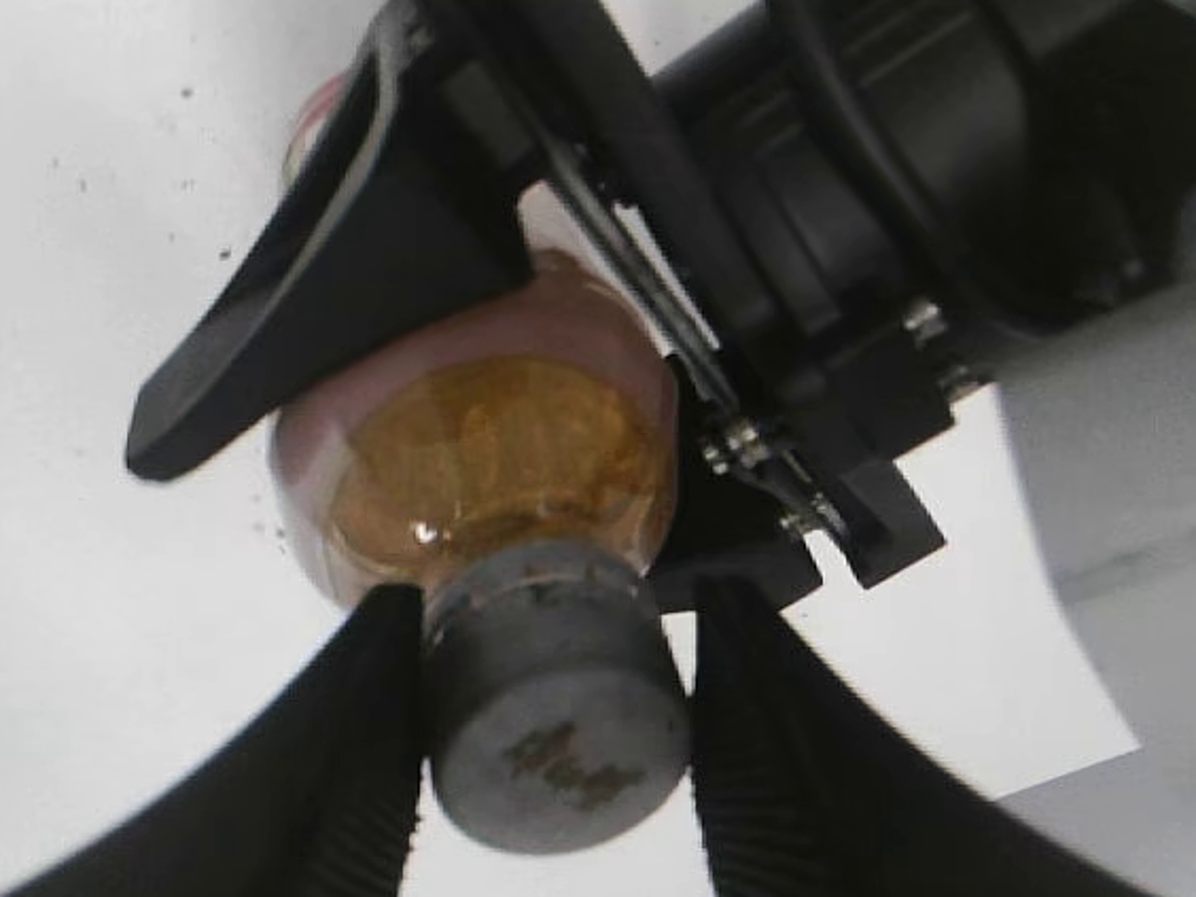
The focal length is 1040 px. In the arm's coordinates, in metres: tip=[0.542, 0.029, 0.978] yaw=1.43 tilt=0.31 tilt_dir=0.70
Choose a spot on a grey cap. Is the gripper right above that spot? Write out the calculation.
Grey cap: at (558, 707)
Spot straight below the gripper: (565, 662)
Offset right in the picture ≈ -0.004 m
Offset up in the picture ≈ 0.006 m (as if seen from straight overhead; perspective puts the point's pixel below the landing spot)
Picture right, in the arm's axes = (cos(yaw), sin(yaw)) = (cos(1.43), sin(1.43)) = (0.140, 0.990)
Picture up, in the arm's axes = (-sin(yaw), cos(yaw)) = (-0.990, 0.140)
Move = offset right × picture right + offset up × picture up = -0.004 × (0.140, 0.990) + 0.006 × (-0.990, 0.140) = (-0.006, -0.003) m
Goal = tip + move = (0.542, 0.029) + (-0.006, -0.003) = (0.536, 0.026) m
Length of the move = √((-0.006)² + (-0.003)²) = 0.007 m
Lined up (within 0.02 m)? 0.007 < 0.02, so yes
